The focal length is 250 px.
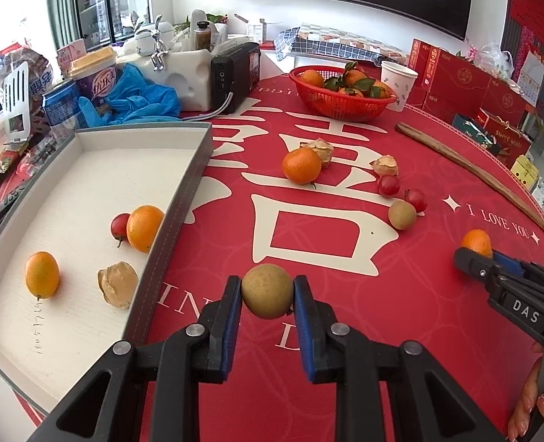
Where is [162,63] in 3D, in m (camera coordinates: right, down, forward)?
(-0.151, -0.221, 0.267)

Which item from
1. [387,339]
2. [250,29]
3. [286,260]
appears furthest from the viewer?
[250,29]

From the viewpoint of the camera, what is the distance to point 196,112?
0.335 meters

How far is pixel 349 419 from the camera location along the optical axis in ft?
0.136

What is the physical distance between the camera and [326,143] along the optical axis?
0.241 metres

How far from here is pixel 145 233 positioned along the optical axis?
0.154m

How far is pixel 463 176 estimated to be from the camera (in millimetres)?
268

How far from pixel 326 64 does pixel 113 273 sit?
1.643 meters

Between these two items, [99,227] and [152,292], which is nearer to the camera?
[152,292]

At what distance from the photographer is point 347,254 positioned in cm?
18.2

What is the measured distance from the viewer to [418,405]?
0.041 metres

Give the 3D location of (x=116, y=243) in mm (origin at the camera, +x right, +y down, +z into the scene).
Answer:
(-130, 19, 176)

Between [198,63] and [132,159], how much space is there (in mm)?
155

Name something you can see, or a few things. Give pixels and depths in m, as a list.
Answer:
- red worktop (385,312): 0.151 m
- papery husked groundcherry (117,284): 0.131 m
- red basket (342,103): 0.291 m
- tray (176,205): 0.175 m
- longan (267,296): 0.104 m

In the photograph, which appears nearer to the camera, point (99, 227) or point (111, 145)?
point (99, 227)

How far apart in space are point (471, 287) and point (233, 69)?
36.8cm

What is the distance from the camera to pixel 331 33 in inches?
48.92
